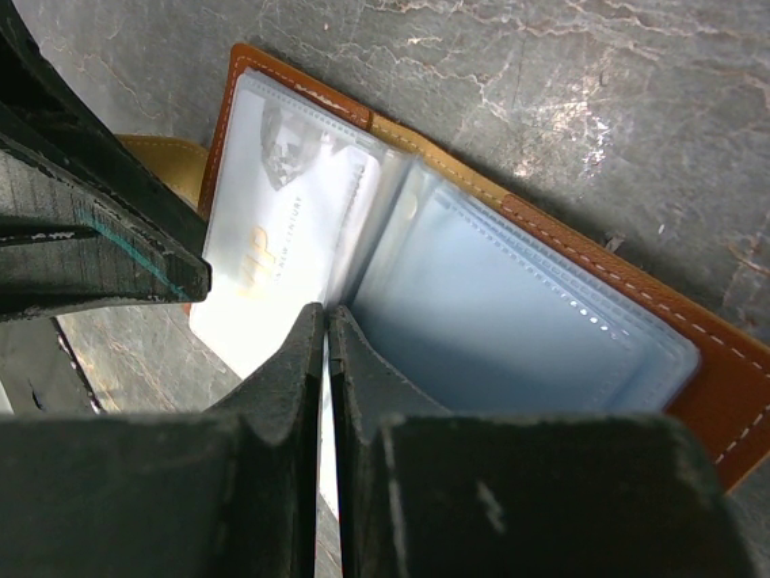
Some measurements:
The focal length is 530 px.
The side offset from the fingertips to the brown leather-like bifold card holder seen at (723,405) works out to 0.069 metres right.
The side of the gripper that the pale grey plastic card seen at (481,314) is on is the right.
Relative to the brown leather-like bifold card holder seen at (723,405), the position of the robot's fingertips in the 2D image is higher.
